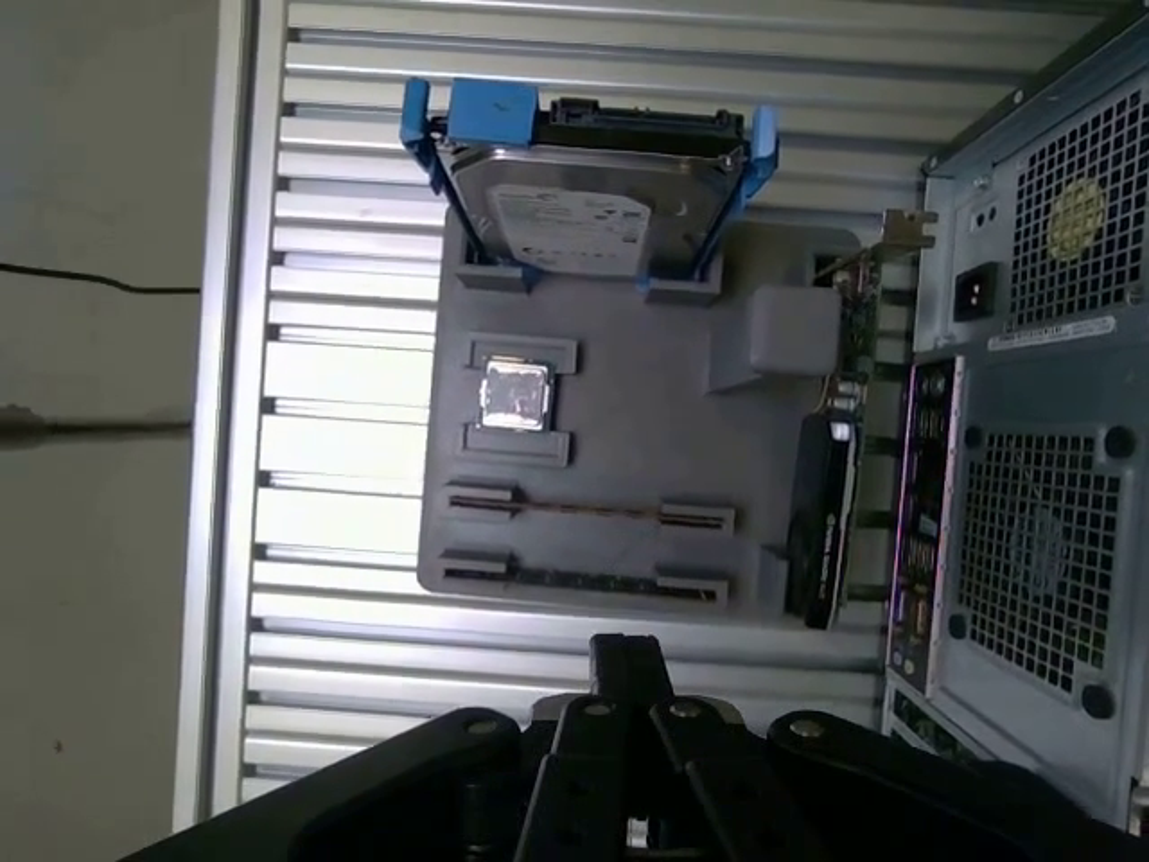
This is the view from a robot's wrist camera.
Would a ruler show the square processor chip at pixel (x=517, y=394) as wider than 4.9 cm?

no

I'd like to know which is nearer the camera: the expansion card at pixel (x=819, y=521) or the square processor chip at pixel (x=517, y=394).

the expansion card

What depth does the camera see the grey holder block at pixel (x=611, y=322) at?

36.7 cm

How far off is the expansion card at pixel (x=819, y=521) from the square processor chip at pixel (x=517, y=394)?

15.5 cm

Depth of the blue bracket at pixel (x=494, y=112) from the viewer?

21.6 cm

